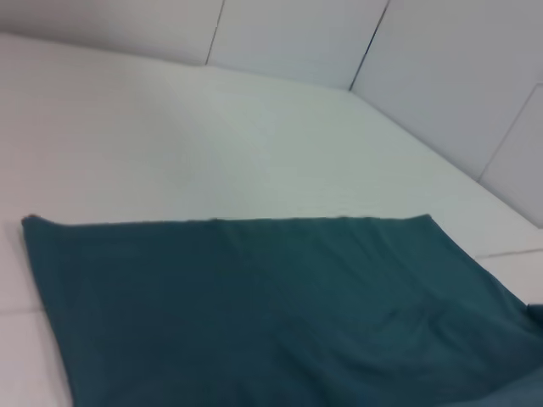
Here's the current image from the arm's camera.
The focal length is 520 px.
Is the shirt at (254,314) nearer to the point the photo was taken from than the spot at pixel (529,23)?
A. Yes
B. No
A
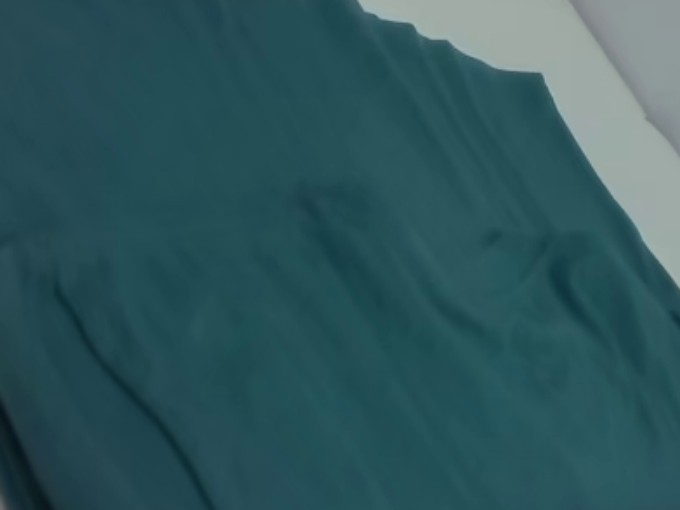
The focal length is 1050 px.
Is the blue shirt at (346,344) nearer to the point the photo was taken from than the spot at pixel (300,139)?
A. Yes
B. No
A
